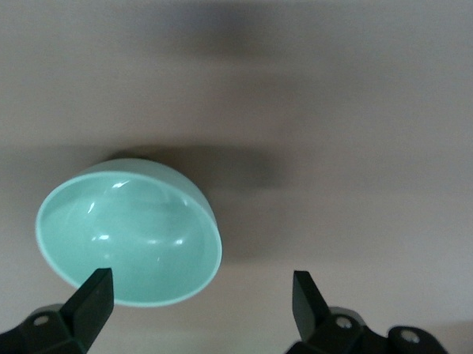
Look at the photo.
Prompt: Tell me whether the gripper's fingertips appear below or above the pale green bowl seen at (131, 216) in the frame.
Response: In the frame, the gripper's fingertips are below the pale green bowl seen at (131, 216).

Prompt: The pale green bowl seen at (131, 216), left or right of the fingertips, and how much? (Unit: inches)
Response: For the pale green bowl seen at (131, 216): 2.8 inches to the left.

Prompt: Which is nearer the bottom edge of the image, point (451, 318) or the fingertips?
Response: Point (451, 318) is nearer the bottom of the image than the fingertips.

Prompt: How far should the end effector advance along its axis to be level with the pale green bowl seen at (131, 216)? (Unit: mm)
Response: The pale green bowl seen at (131, 216) is 107 millimeters ahead.

